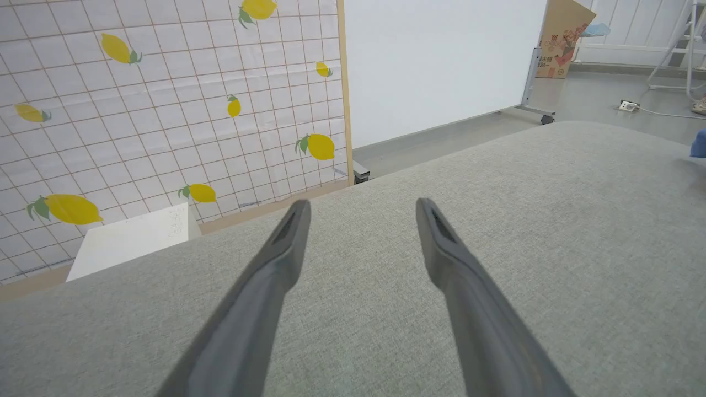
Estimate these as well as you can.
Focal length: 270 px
Measured from the camera, the spot at pixel x=583, y=118 is 54.3 in away.
Looking through the camera, the spot at pixel x=91, y=31 is about 17.4 in away.
Between the spot at pixel x=551, y=107 and the spot at pixel x=324, y=164, the distance is 58.8 in.
Between the spot at pixel x=60, y=108 and the spot at pixel x=430, y=133, the nearer to the camera turns out to be the spot at pixel x=60, y=108.
